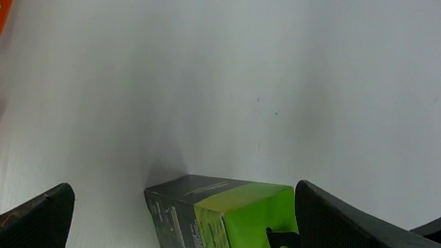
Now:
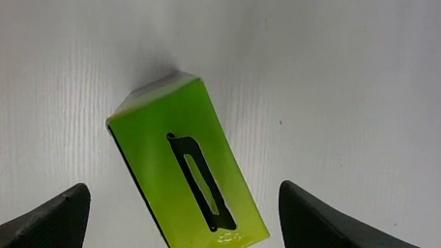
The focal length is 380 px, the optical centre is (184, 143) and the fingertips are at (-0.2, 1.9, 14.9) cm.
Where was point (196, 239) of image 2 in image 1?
out of view
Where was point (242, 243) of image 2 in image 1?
out of view
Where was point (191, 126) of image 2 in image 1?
[285, 223]
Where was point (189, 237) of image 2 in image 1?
out of view
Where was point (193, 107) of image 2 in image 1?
[287, 207]
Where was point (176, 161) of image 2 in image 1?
out of view
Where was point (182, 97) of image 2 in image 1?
[280, 199]
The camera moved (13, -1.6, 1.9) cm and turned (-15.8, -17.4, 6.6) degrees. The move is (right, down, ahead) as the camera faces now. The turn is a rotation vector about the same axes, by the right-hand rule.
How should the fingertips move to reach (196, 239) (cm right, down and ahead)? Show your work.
Match in image 1: out of view, so can't triangulate
Estimated depth ≈ 20.7 cm
Right of the camera = (x − centre x) × depth ÷ focal length = (196 − 184) × 20.7 ÷ 380 = 0.7 cm
Down from the camera = (y − centre y) × depth ÷ focal length = (239 − 143) × 20.7 ÷ 380 = 5.2 cm
From the fingertips = (right, down, depth) − fingertips = (0.7, 5.2, 20.7) − (-0.2, 1.9, 14.9) = (0.9, 3.3, 5.8) cm
Between the fingers? no
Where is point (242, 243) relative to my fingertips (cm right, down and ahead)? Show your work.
Match in image 1: out of view, so can't triangulate
Estimated depth ≈ 21.0 cm
Right of the camera = (x − centre x) × depth ÷ focal length = (242 − 184) × 21.0 ÷ 380 = 3.2 cm
Down from the camera = (y − centre y) × depth ÷ focal length = (243 − 143) × 21.0 ÷ 380 = 5.5 cm
From the fingertips = (right, down, depth) − fingertips = (3.2, 5.5, 21.0) − (-0.2, 1.9, 14.9) = (3.4, 3.6, 6.1) cm
Between the fingers? no
